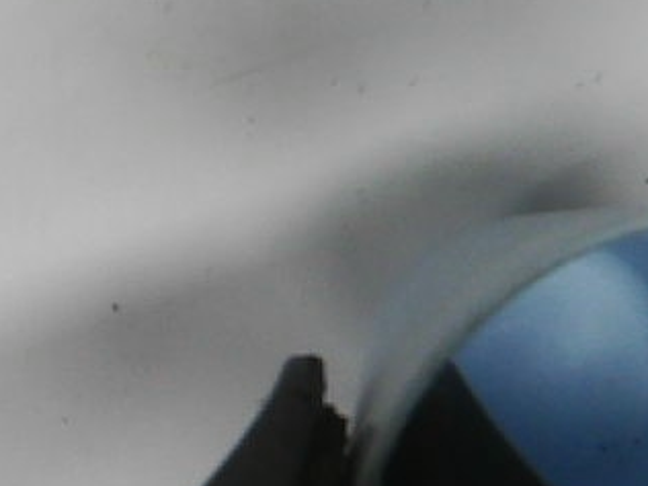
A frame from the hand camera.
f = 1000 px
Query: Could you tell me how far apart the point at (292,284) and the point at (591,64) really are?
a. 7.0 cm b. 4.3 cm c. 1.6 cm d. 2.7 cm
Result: a
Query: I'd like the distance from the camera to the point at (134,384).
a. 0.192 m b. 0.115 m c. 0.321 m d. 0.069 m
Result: a
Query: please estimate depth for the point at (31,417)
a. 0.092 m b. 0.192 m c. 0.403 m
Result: b
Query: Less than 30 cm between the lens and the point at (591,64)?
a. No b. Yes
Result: b
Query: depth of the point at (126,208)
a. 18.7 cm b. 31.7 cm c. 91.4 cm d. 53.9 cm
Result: a
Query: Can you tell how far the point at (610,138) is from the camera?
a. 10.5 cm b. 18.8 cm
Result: b
